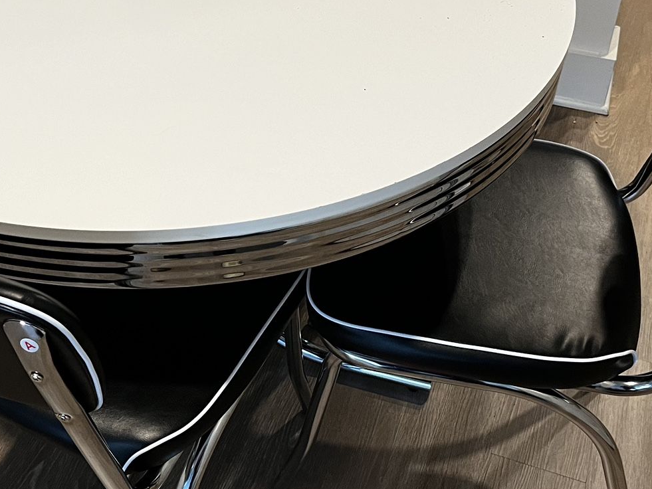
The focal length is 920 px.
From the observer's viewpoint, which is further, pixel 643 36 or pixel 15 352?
pixel 643 36

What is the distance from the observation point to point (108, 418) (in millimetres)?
977

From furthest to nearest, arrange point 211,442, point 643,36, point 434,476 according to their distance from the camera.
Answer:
point 643,36, point 434,476, point 211,442

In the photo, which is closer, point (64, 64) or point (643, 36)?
point (64, 64)

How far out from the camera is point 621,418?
1.55 meters

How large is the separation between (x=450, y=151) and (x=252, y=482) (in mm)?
757

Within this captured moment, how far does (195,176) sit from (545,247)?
1.73ft

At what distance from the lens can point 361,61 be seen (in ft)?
3.23

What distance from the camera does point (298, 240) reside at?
842 millimetres

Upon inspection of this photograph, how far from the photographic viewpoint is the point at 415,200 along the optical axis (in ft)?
2.90

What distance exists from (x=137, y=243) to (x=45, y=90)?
0.24 m

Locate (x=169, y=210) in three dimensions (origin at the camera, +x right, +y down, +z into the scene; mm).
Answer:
(-140, -30, 809)

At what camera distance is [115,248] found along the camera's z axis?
0.81 m

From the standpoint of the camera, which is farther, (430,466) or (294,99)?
(430,466)

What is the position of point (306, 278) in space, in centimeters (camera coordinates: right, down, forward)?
(-2, 4, 114)

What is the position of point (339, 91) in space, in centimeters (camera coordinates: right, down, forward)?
(1, -16, 94)

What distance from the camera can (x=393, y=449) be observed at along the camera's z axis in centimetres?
149

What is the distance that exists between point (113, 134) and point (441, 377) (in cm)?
48

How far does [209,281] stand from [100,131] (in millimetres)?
187

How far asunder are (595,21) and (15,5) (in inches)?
55.6

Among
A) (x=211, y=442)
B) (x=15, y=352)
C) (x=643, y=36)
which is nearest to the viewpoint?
(x=15, y=352)

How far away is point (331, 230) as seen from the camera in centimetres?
85

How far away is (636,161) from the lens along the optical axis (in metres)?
2.03
